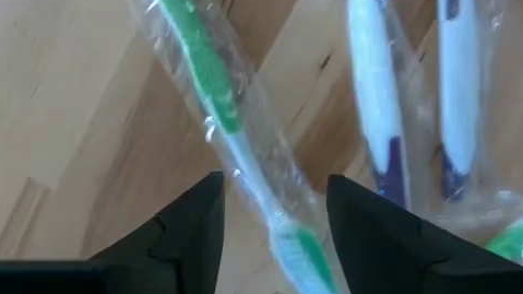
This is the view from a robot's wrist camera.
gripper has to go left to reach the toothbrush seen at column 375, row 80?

No

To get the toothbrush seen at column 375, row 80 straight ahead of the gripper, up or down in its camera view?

Up

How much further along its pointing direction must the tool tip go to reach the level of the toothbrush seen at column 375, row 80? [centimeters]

1.3 cm

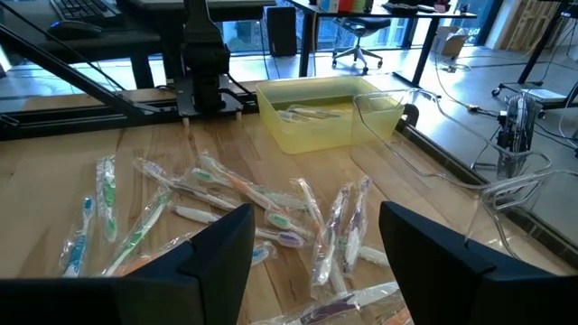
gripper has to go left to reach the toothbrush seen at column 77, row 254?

Yes

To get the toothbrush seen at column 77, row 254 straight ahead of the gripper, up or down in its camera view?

Down

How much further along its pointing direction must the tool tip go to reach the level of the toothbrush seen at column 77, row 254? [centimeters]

16.5 cm

